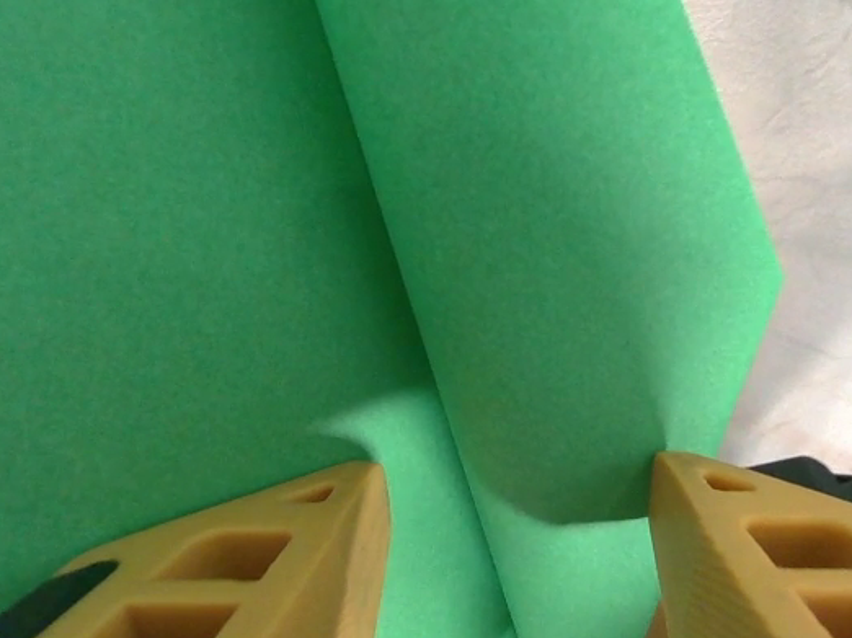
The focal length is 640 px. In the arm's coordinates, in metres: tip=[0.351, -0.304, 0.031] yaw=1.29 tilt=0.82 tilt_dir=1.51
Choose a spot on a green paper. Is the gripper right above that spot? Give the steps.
Green paper: pixel (576, 229)
Spot straight below the gripper: (513, 482)
Error right in the image ≈ 0.004 m
Error up in the image ≈ 0.039 m
Image right, in the arm's axes = (cos(yaw), sin(yaw)) = (cos(1.29), sin(1.29)) = (0.277, 0.961)
Image up, in the arm's axes = (-sin(yaw), cos(yaw)) = (-0.961, 0.277)
Move = error right × image right + error up × image up = 0.004 × (0.277, 0.961) + 0.039 × (-0.961, 0.277) = (-0.036, 0.015) m
Goal = tip + move = (0.351, -0.304) + (-0.036, 0.015) = (0.315, -0.289) m
Distance to move = √((-0.036)² + 0.015²) = 0.039 m
Lined up (within 0.02 m)? 0.039 ≥ 0.02, so no
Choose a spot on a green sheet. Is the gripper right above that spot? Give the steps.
Green sheet: pixel (208, 336)
Spot straight below the gripper: (513, 482)
Error right in the image ≈ -0.035 m
Error up in the image ≈ 0.030 m
Image right, in the arm's axes = (cos(yaw), sin(yaw)) = (cos(1.29), sin(1.29)) = (0.277, 0.961)
Image up, in the arm's axes = (-sin(yaw), cos(yaw)) = (-0.961, 0.277)
Move = error right × image right + error up × image up = -0.035 × (0.277, 0.961) + 0.030 × (-0.961, 0.277) = (-0.039, -0.025) m
Goal = tip + move = (0.351, -0.304) + (-0.039, -0.025) = (0.312, -0.329) m
Distance to move = √((-0.039)² + (-0.025)²) = 0.046 m
Lined up (within 0.02 m)? 0.046 ≥ 0.02, so no
